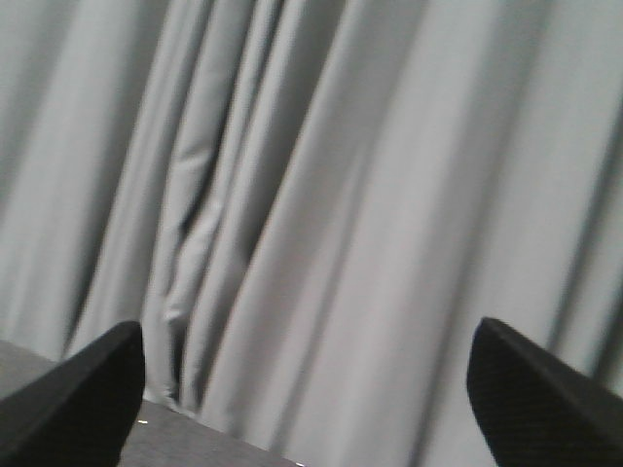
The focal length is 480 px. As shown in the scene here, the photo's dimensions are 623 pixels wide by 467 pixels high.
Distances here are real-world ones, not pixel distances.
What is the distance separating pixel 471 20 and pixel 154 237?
0.51 m

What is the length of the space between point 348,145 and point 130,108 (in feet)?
1.11

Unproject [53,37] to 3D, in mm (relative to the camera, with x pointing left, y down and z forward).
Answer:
(415, -294, 762)

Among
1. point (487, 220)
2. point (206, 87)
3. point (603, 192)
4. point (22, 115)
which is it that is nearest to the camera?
point (603, 192)

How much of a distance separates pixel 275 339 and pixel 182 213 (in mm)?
216

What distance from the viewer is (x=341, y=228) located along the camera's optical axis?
2.177 ft

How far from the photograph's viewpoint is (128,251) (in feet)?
2.20

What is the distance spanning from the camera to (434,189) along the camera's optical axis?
58.5 cm

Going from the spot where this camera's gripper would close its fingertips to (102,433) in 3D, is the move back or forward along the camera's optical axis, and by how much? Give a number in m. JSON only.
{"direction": "back", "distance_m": 0.026}

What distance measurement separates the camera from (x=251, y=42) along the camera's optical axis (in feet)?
2.09

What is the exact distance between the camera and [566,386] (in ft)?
0.27

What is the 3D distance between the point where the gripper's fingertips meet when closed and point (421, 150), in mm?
512

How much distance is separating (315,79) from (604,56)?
0.35 meters

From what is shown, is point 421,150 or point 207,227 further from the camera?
point 207,227

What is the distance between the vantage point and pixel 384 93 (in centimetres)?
65.1

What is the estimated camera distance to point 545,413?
85 millimetres

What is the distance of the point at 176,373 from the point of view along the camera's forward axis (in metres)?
0.67

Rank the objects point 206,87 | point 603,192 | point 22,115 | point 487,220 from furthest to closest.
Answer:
point 22,115
point 206,87
point 487,220
point 603,192

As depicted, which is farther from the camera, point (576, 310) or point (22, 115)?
point (22, 115)

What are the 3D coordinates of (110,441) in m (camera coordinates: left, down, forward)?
(0.040, 0.043, 0.095)

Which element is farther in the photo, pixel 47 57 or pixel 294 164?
pixel 47 57

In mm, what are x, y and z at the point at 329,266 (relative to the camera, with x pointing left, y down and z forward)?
(-20, 60, 662)

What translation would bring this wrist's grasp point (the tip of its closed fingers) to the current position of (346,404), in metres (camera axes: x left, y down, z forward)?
(-0.040, 0.207, 0.512)

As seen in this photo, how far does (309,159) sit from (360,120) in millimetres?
94

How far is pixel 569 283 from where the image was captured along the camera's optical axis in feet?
1.83

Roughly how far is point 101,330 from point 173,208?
8.20 inches

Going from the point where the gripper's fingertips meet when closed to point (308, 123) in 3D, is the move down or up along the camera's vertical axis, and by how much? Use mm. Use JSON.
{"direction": "up", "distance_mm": 162}
